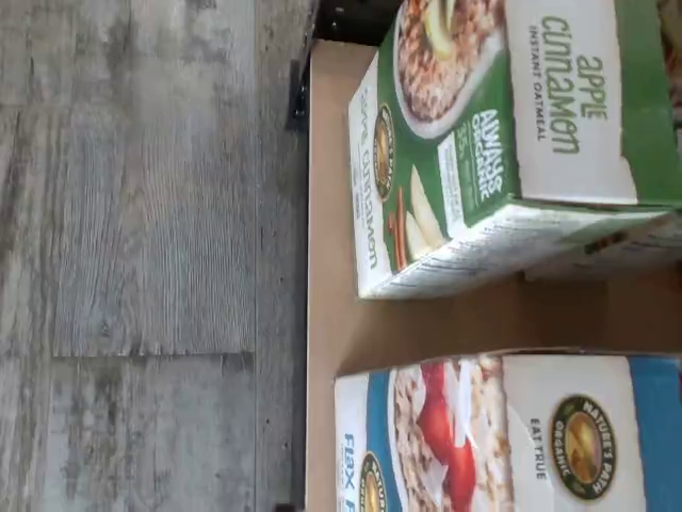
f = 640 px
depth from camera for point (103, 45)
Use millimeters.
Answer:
485 millimeters
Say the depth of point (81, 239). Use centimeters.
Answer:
45.1 centimeters
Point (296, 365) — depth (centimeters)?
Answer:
45.9 centimeters
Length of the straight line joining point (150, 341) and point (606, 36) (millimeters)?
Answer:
342 millimeters
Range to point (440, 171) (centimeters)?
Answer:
25.4 centimeters
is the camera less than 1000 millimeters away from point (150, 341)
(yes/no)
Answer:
yes
